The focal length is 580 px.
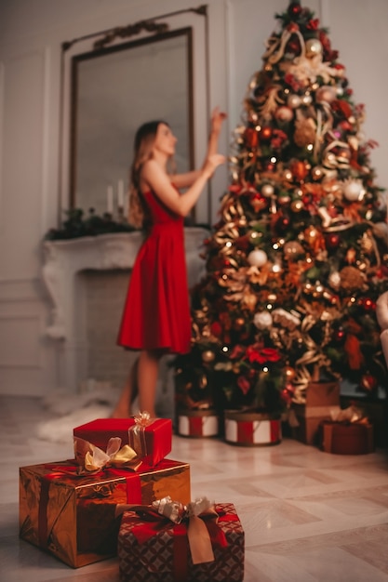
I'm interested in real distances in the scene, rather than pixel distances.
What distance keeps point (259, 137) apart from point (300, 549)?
2394 millimetres

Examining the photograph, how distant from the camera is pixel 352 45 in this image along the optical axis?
164 inches

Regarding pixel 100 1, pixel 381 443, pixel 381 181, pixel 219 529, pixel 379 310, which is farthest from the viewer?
pixel 100 1

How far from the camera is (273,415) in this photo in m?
2.95

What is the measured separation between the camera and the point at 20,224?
5.46m

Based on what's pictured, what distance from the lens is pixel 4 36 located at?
18.9 ft

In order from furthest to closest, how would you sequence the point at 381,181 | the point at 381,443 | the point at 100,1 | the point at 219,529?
the point at 100,1 > the point at 381,181 > the point at 381,443 > the point at 219,529

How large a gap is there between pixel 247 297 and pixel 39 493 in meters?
1.82

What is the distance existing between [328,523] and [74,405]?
2.74 metres

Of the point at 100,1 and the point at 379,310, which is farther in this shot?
the point at 100,1

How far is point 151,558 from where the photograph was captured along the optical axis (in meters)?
1.22

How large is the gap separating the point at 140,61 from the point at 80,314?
227 centimetres

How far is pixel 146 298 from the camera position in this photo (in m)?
3.24

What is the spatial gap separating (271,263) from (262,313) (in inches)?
11.3

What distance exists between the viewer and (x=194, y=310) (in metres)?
3.42

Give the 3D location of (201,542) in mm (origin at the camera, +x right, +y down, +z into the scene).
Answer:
(15, 521, 1195)

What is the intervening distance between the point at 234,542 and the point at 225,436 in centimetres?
182

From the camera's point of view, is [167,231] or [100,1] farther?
[100,1]

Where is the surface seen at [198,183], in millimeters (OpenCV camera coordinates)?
(26, -601, 3230)

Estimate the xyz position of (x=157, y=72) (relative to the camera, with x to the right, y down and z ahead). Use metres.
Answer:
(-0.31, -1.86, 4.90)

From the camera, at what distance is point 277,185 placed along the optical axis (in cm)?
316

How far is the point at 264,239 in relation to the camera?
10.2 ft

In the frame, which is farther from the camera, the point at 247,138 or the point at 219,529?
the point at 247,138
